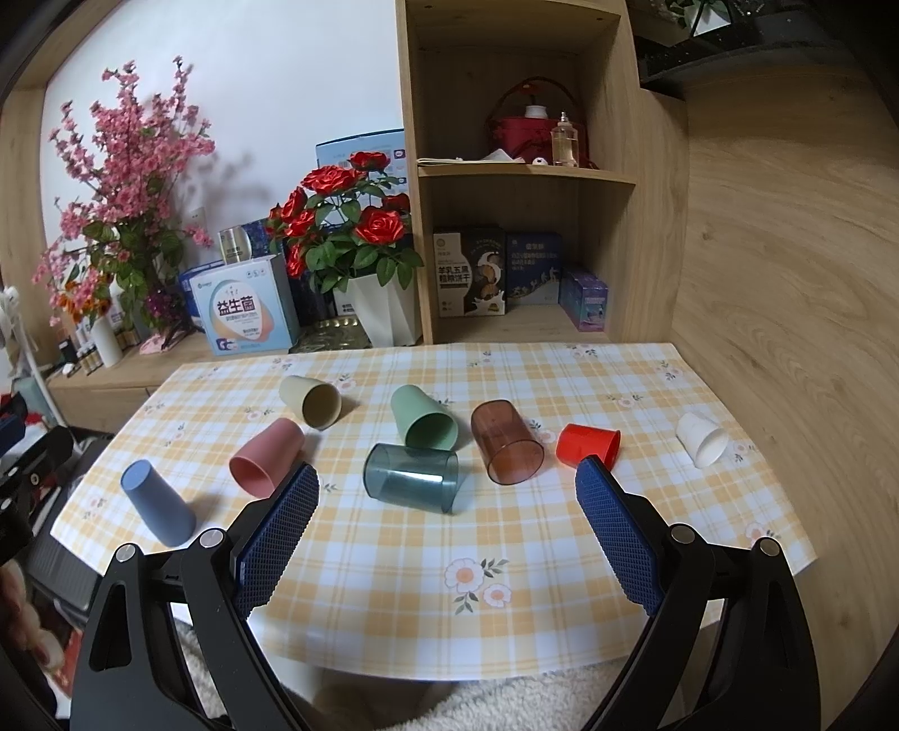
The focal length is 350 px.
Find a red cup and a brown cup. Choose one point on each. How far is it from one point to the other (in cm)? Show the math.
Red cup: at (579, 442), depth ~ 38.0 cm
Brown cup: at (510, 450), depth ~ 36.6 cm
Gap across the image ~ 8.6 cm
Depth gap = 38.0 - 36.6 = 1.4 cm
Distance = sqrt(gap across the image**2 + depth gap**2) = sqrt(8.6**2 + 1.4**2) = 8.7 cm
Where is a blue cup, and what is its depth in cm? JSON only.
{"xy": [160, 506], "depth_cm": 28.6}
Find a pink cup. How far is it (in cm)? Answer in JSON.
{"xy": [263, 460], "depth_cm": 36.4}
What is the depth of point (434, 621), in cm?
25.7
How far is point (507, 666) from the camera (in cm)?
21.2
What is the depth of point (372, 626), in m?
0.252
